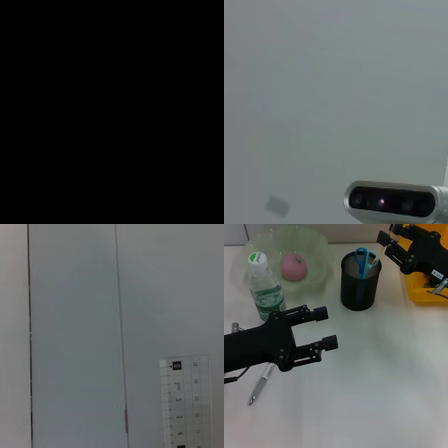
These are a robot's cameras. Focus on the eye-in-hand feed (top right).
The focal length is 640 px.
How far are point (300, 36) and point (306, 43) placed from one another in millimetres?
13

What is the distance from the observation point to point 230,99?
848 millimetres

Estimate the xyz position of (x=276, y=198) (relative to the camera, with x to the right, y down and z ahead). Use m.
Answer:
(-0.077, 0.112, 0.821)

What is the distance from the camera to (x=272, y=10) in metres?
0.863

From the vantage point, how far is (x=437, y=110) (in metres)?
0.821

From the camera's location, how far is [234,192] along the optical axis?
827 millimetres

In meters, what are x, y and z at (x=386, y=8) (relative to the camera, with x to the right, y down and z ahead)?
(0.065, -0.135, 0.850)

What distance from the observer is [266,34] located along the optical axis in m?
0.858

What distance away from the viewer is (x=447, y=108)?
0.821 m

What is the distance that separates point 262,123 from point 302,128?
5.4 cm

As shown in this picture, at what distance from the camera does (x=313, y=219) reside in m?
0.812

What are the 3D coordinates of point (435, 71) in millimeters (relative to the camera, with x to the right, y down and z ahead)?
(126, -52, 830)

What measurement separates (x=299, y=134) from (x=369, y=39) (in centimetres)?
15.4

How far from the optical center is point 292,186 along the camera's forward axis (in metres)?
0.821

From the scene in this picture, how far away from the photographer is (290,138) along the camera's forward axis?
83.2 cm

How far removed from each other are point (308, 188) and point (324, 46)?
7.40 inches

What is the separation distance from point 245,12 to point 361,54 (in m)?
0.166
